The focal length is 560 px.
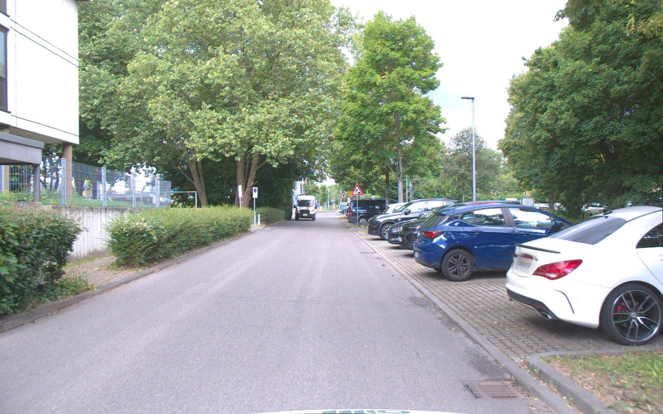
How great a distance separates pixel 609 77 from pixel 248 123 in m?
21.0

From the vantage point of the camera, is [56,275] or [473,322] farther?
[56,275]

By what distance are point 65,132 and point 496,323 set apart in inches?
704

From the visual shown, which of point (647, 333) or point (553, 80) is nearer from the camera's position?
point (647, 333)

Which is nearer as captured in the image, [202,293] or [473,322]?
[473,322]

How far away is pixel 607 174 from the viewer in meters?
28.5

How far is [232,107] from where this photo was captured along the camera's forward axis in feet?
141

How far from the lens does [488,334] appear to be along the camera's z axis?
6654 mm

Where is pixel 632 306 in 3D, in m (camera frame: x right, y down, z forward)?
(3.18, 1.06, 6.01)

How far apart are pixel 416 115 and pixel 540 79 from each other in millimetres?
8273

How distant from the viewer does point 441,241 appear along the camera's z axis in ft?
36.6

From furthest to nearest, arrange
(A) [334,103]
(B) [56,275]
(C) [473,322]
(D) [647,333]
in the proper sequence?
(A) [334,103] > (B) [56,275] > (C) [473,322] > (D) [647,333]

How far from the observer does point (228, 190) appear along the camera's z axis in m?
47.6

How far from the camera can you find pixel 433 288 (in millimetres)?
10314

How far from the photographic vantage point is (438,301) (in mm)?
8984

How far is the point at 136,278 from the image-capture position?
447 inches

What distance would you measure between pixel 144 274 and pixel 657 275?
9.65 metres

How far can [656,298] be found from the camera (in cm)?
596

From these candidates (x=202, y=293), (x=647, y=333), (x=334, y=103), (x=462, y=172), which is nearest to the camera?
(x=647, y=333)

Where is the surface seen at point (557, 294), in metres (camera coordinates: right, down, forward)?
(2.41, 0.94, 6.10)

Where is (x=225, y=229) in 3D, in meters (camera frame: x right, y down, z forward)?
(-4.41, 1.00, 22.09)

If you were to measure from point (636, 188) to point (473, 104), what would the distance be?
8.12 meters

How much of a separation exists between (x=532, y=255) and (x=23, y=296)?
6533mm
